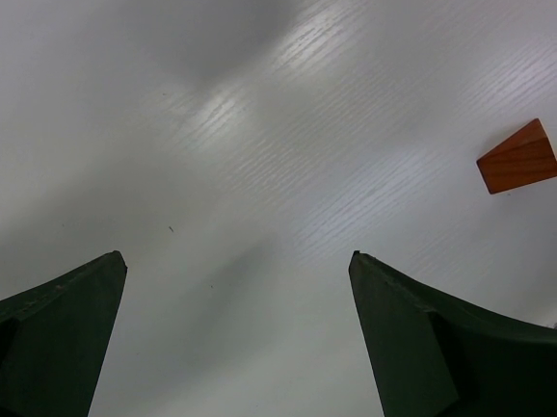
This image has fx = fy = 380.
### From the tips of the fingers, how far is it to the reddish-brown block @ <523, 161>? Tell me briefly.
About 221 millimetres.

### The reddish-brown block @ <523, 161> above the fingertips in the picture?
Yes.

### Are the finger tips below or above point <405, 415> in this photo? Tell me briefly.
In the photo, the finger tips are above point <405, 415>.

